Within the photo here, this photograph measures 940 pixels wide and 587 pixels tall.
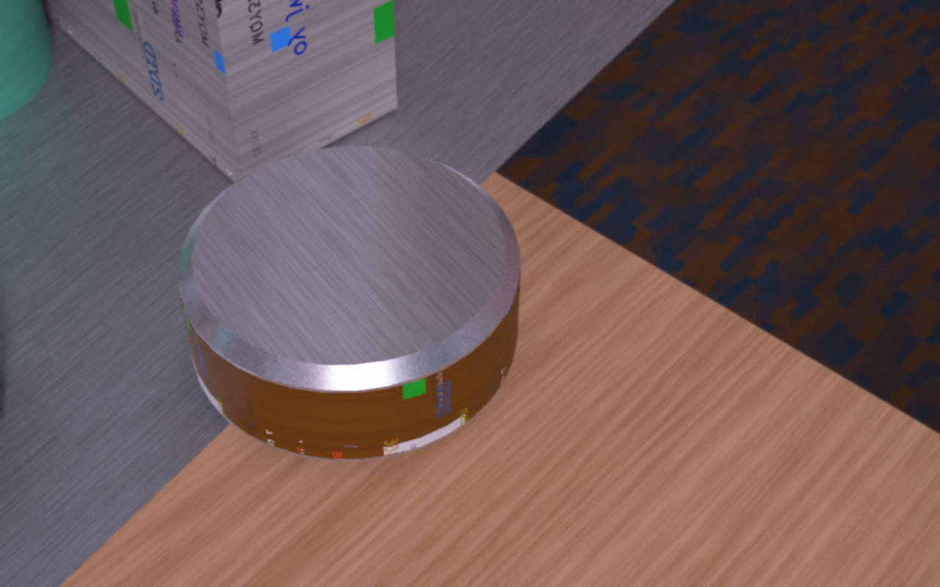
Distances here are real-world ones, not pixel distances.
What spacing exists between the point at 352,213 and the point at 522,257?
2.39 inches

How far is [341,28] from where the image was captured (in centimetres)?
40.5

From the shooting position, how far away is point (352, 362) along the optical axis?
0.324 metres

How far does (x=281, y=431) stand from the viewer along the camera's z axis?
1.112ft

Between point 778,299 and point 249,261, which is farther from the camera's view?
point 778,299

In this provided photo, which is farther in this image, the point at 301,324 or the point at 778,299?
the point at 778,299

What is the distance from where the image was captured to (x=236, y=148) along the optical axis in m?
0.404

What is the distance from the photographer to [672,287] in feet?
1.282

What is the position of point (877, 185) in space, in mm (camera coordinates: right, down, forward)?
(486, -129, 1689)

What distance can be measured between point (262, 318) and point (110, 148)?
0.403 feet

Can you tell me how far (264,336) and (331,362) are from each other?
0.70 inches

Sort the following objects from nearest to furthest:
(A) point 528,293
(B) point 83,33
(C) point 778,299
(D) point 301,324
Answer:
(D) point 301,324 → (A) point 528,293 → (B) point 83,33 → (C) point 778,299

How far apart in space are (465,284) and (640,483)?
0.212ft

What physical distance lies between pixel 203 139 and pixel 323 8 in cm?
5.6

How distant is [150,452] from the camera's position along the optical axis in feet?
1.147

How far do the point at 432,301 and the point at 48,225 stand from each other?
13.2 centimetres

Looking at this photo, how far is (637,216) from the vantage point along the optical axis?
1.648 meters

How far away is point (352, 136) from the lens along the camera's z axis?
0.433 m

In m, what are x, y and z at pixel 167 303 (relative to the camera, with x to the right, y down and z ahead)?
(-0.082, 0.003, 0.384)

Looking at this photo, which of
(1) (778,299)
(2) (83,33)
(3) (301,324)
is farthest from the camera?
(1) (778,299)

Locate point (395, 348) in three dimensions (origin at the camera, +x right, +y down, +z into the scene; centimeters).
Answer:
(-1.7, 1.3, 32.7)

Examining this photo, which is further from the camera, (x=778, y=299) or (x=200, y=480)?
(x=778, y=299)

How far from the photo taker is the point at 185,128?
0.426 meters
